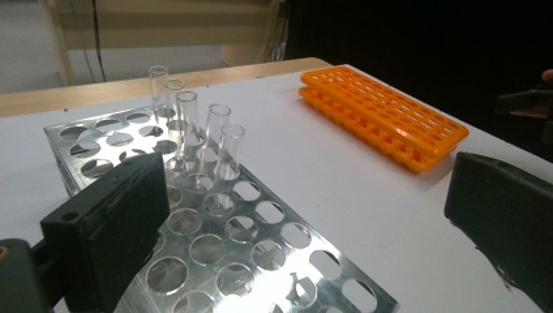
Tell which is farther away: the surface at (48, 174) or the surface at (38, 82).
the surface at (38, 82)
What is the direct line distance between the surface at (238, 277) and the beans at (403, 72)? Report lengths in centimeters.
beans not found
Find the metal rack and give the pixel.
(215, 215)
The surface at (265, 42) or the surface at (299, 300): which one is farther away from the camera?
the surface at (265, 42)
